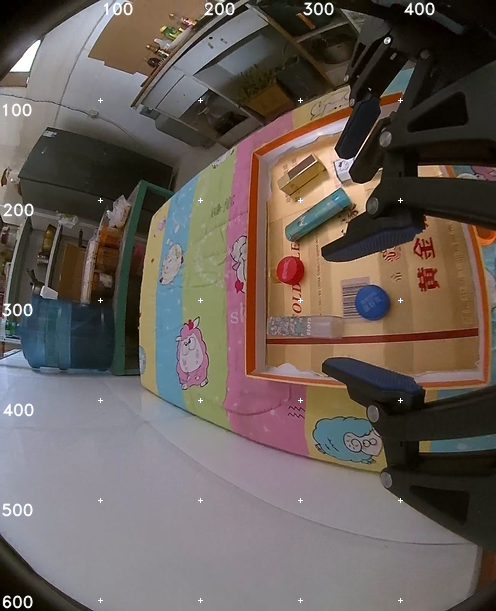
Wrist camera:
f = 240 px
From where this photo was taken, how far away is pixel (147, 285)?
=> ~21.9 in.
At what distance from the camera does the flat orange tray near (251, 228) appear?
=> ~10.7 in.
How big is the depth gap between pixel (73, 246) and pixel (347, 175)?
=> ~20.5 in.
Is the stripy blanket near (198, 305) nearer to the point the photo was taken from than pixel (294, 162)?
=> No.
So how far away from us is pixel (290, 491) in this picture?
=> ~6.6 in.
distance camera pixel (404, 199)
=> ~2.3 in.
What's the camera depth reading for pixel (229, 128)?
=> ~47.0 in.
